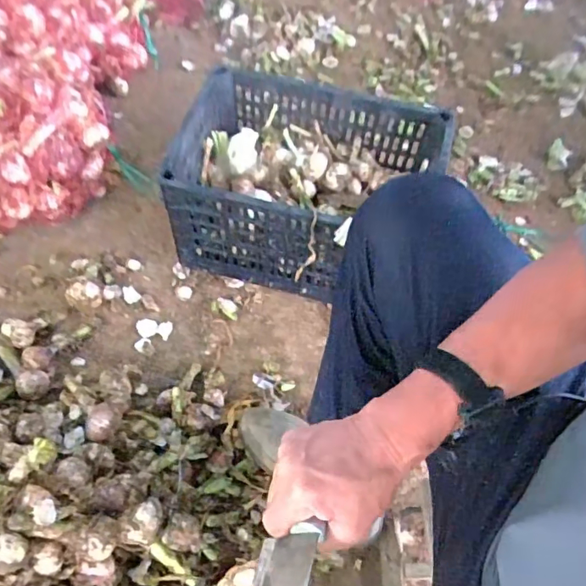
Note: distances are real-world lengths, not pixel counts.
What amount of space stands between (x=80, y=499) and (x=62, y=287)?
0.50 metres

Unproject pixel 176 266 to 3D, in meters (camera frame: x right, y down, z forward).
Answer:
(-0.237, -0.045, 0.986)

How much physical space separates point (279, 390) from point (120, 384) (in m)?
0.28

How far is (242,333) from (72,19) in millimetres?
795

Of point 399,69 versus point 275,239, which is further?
point 399,69

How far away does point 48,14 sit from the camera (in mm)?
1109

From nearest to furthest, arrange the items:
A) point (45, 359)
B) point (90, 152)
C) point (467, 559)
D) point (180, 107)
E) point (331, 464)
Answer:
1. point (331, 464)
2. point (467, 559)
3. point (45, 359)
4. point (90, 152)
5. point (180, 107)

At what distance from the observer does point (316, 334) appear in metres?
0.92

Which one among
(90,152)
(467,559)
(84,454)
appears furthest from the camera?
(90,152)

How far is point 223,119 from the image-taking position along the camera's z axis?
3.232ft

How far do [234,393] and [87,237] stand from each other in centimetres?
48.2

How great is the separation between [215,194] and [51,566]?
591 mm

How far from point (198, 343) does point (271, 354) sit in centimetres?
14.2

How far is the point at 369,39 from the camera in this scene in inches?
62.13

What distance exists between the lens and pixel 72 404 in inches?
27.50

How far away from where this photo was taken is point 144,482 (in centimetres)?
66.4

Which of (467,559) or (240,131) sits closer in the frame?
(467,559)

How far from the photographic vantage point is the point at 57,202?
0.92 m

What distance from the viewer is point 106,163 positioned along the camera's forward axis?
1.01 m

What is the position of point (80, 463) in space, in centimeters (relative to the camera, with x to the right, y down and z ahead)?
(-29.2, 23.4, 61.9)

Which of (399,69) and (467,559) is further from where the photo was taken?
(399,69)

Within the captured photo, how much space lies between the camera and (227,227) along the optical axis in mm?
880

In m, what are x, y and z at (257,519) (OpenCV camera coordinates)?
(-0.058, 0.358, 0.711)
